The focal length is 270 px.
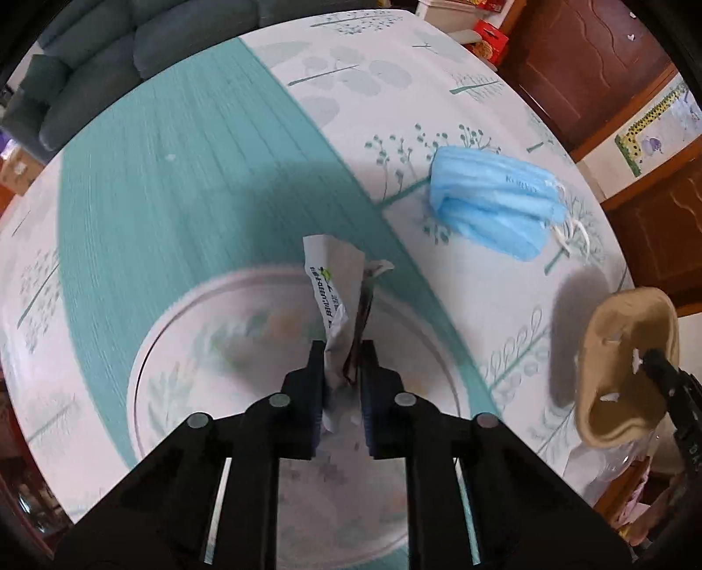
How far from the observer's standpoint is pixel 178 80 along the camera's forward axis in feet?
0.51

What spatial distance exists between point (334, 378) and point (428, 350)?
2.03 inches

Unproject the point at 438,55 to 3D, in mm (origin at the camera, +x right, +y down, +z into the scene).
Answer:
(95, -227, 194)

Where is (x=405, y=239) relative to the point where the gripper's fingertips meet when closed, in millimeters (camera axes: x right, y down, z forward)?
(32, -55, 11)

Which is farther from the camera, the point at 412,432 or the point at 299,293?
the point at 299,293

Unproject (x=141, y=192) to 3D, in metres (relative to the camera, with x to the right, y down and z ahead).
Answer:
(-0.131, -0.054, 0.131)

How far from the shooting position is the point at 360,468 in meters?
0.11

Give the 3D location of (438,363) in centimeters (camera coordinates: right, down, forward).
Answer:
(4.8, 4.4, 12.7)

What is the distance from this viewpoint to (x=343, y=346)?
0.11 meters

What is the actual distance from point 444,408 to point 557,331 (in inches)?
3.91

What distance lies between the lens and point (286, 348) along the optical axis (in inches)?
4.79

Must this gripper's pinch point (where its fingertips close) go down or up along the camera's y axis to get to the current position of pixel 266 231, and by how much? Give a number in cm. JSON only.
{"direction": "up", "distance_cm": 5.8}

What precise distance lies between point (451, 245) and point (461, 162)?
0.05 m

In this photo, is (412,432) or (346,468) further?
(346,468)

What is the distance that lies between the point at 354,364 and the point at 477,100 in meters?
0.23

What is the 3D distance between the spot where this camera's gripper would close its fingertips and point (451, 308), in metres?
0.06

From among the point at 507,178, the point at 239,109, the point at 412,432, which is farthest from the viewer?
the point at 239,109

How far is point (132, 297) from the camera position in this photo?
4.60 inches

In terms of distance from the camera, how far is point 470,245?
0.475 ft

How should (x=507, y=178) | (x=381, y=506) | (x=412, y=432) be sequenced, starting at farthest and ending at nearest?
(x=507, y=178) > (x=381, y=506) > (x=412, y=432)

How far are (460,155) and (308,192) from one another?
0.308 feet

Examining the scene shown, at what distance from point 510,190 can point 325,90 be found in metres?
0.14

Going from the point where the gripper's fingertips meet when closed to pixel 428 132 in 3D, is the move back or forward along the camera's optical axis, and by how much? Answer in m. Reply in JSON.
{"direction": "forward", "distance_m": 0.032}

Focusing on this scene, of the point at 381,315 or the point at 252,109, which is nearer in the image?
the point at 381,315

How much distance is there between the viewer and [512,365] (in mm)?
130

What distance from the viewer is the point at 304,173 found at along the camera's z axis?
0.475 ft

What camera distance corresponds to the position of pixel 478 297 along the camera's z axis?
13.8 cm
